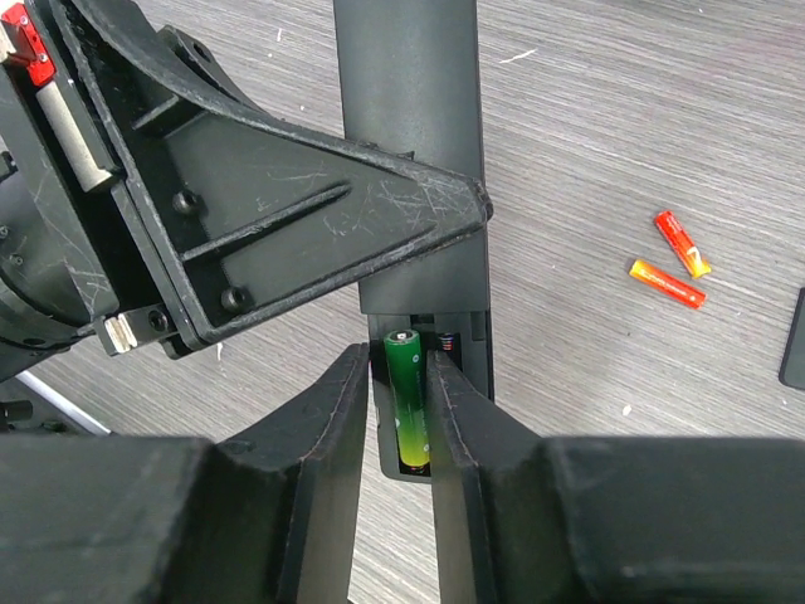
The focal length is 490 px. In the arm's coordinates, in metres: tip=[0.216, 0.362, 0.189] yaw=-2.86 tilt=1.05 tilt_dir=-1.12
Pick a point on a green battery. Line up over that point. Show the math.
Green battery: at (404, 345)
Spot straight below the gripper: (395, 361)
Error right in the picture ≈ 0.006 m
Error up in the picture ≈ 0.003 m
Picture right, in the arm's axes = (cos(yaw), sin(yaw)) = (cos(-2.86), sin(-2.86)) = (-0.961, -0.278)
Picture up, in the arm's axes = (-sin(yaw), cos(yaw)) = (0.278, -0.961)
Move = error right × picture right + error up × picture up = 0.006 × (-0.961, -0.278) + 0.003 × (0.278, -0.961) = (-0.005, -0.005) m
Goal = tip + move = (0.216, 0.362) + (-0.005, -0.005) = (0.211, 0.357) m
Length of the move = √((-0.005)² + (-0.005)²) = 0.007 m
Lined up before the move (within 0.02 m)? 0.007 < 0.02, so yes
